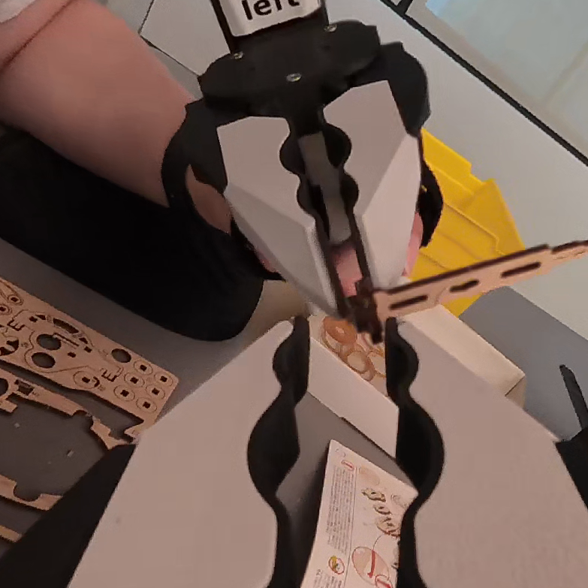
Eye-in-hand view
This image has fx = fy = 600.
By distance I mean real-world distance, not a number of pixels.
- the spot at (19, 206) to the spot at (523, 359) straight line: 19.5 in
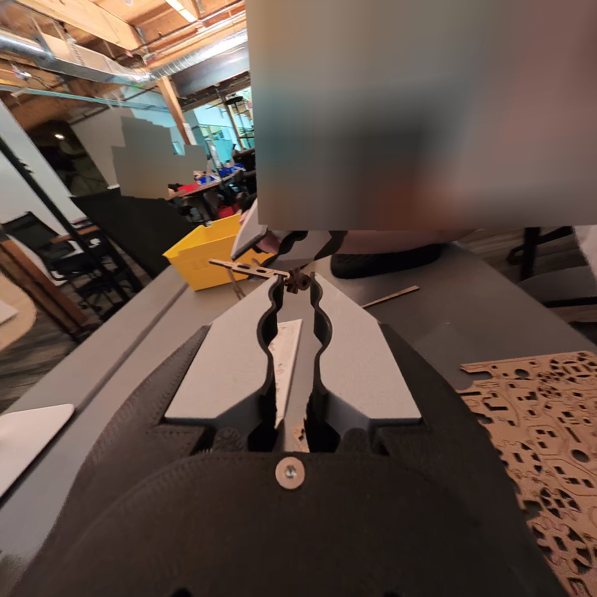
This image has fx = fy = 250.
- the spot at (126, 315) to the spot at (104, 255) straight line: 79.3 in
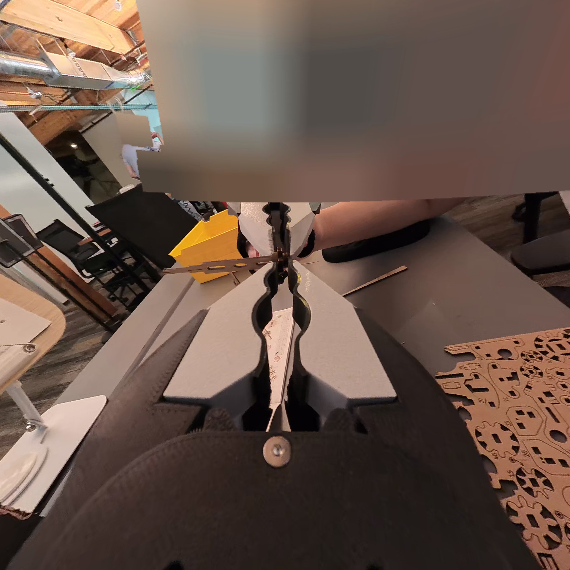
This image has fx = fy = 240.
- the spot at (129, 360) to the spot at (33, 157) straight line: 241.5 in
